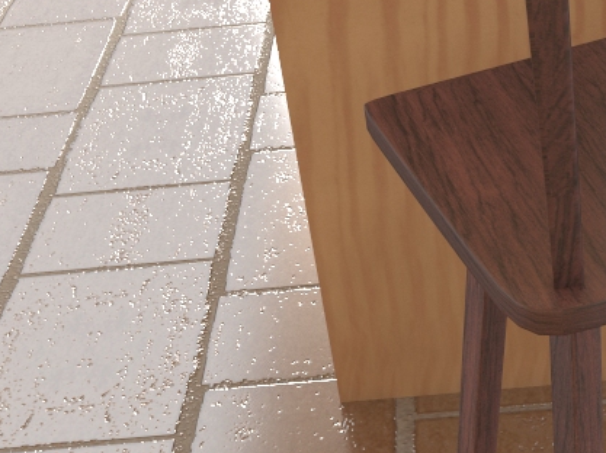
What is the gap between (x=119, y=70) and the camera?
3.49 meters

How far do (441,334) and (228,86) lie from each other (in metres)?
1.34

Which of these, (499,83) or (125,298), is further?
(125,298)

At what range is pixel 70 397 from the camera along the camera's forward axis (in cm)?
240

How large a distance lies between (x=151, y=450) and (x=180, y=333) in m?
0.31

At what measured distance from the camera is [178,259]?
2.71 meters

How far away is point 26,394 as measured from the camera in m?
2.42

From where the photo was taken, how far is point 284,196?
285cm

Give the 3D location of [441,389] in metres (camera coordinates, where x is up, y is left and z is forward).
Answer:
(-0.28, -0.24, 2.24)

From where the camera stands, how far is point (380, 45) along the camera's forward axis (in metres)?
1.87

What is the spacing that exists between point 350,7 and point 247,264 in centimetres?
92

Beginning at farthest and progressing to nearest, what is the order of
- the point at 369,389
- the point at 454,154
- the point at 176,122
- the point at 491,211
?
the point at 176,122 > the point at 369,389 > the point at 454,154 > the point at 491,211

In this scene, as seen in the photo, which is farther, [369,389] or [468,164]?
[369,389]

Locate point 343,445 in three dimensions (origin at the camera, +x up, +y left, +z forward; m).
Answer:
(-0.37, -0.07, 2.18)

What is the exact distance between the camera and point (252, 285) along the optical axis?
259cm

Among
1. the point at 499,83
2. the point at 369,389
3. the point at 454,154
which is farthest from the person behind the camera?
the point at 369,389

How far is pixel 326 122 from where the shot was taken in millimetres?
1949

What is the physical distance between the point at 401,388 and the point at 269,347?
0.99ft

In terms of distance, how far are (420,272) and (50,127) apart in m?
1.47

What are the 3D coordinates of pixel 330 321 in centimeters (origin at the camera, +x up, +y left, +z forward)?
(-16, -5, 217)

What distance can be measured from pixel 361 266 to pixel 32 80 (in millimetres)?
1687

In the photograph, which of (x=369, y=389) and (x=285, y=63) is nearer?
(x=285, y=63)

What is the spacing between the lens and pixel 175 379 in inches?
94.1
